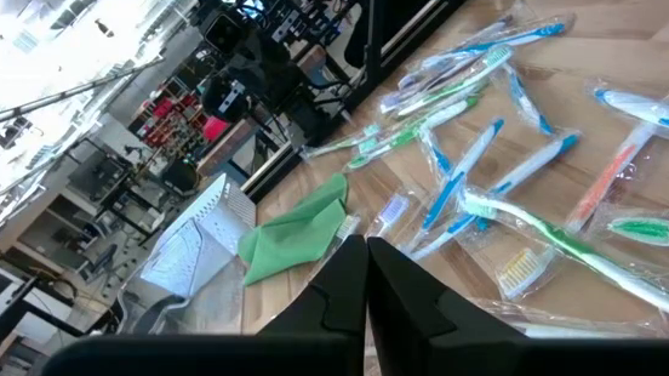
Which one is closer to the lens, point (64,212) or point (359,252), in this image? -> point (359,252)
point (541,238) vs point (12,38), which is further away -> point (12,38)
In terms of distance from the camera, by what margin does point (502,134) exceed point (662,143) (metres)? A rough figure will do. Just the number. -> 0.13
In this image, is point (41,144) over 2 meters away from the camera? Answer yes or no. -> Yes
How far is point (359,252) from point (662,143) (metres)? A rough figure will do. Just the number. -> 0.25
